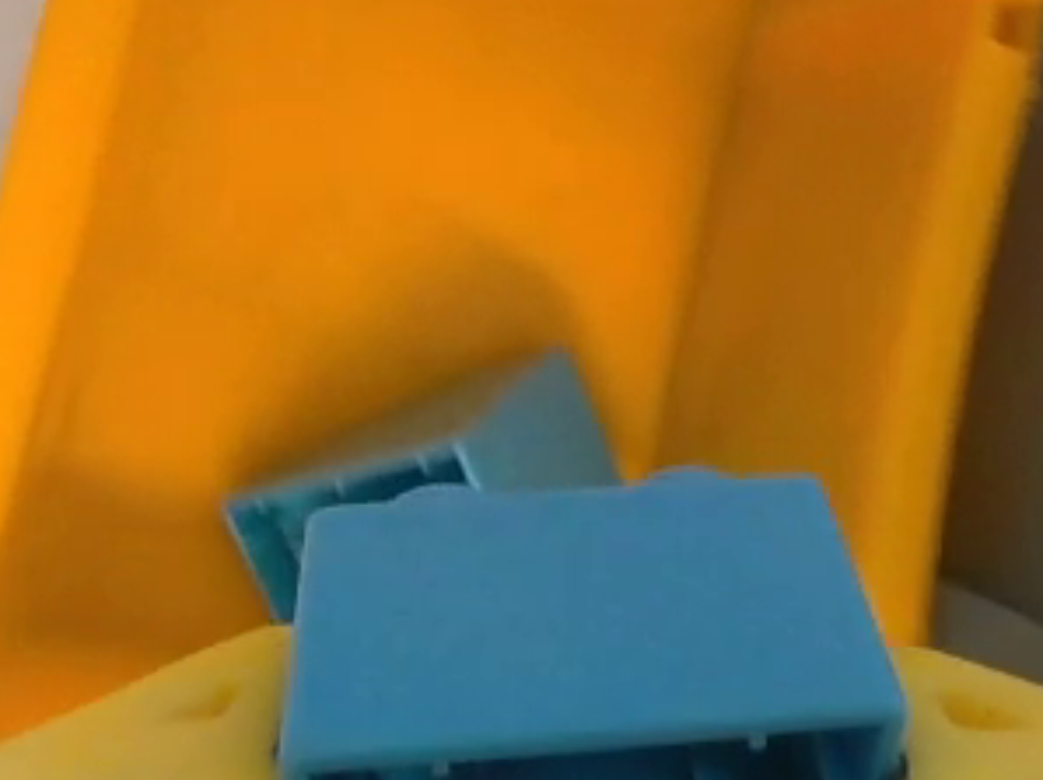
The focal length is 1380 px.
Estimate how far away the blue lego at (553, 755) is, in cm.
6.9
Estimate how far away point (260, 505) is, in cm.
21.2
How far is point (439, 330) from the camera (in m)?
0.232
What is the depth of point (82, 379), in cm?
21.4
